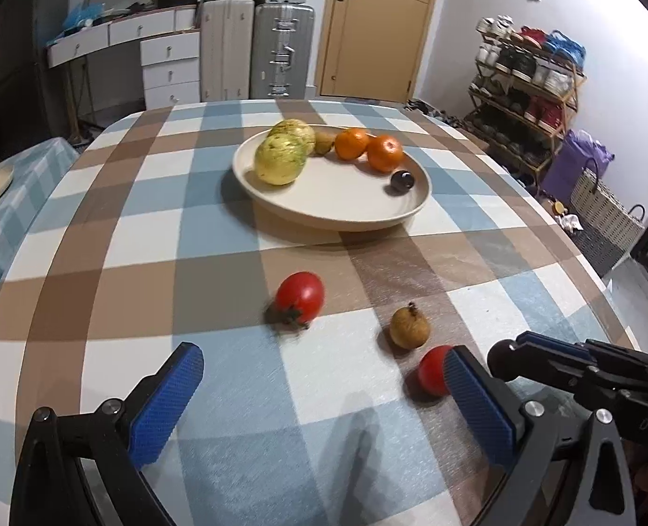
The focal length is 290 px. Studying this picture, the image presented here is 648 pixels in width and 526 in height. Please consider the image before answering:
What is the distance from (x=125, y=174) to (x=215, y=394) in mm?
280

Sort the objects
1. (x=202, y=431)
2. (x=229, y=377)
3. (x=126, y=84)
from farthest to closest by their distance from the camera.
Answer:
(x=126, y=84) > (x=229, y=377) > (x=202, y=431)

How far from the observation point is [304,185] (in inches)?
10.98

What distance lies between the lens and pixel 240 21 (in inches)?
44.59

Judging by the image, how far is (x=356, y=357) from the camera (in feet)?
0.547

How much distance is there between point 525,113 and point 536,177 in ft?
1.222

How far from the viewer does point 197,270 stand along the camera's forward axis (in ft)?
0.639

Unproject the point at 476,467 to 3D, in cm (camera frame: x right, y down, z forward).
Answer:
(9.0, 12.1, 12.1)

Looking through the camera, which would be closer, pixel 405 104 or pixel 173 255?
pixel 173 255

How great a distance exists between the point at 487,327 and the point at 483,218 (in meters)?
0.159

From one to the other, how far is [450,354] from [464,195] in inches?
11.10

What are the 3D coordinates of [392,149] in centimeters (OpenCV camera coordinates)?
(7.6, -12.6, 29.8)

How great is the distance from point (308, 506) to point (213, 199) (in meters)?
0.252

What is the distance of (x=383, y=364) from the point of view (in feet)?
0.543

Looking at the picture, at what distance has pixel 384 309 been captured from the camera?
0.638ft

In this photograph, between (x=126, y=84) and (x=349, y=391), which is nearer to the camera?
(x=349, y=391)

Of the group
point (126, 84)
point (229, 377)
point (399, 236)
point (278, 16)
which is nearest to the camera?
point (229, 377)

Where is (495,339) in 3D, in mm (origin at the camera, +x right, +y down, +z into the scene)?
(130, 58, 187)

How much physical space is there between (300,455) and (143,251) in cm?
18.5

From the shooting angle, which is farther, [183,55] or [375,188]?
[183,55]

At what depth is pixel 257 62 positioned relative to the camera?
1.367 m

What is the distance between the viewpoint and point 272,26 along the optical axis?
3.959 feet

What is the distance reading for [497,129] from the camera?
140.5 cm
